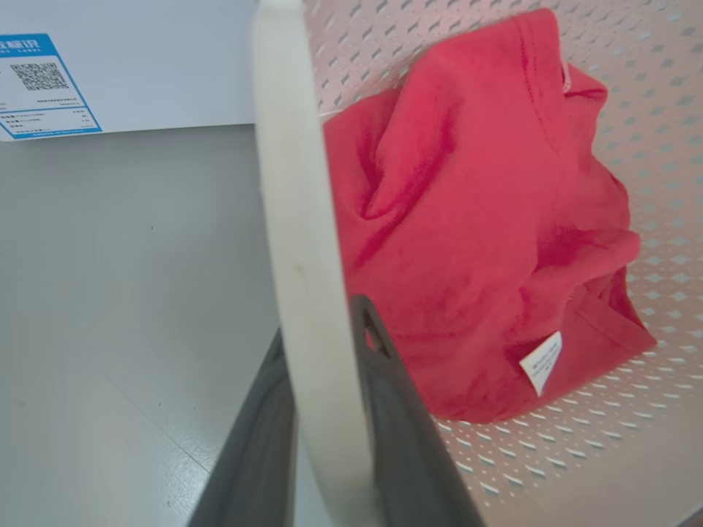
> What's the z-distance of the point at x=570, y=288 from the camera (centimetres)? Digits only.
16.2
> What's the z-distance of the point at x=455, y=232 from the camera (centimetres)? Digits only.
15.0
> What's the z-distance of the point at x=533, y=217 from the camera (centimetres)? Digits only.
16.1
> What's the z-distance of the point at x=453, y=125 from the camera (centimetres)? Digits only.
15.2
